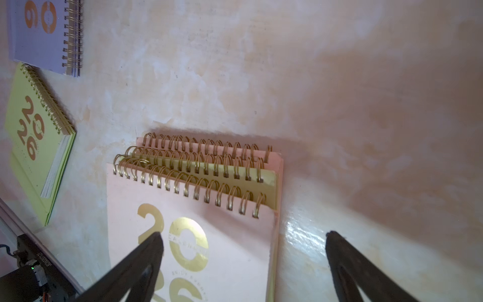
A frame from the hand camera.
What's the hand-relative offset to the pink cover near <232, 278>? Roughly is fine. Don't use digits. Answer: left: zero inches / down: one inch / back: zero inches
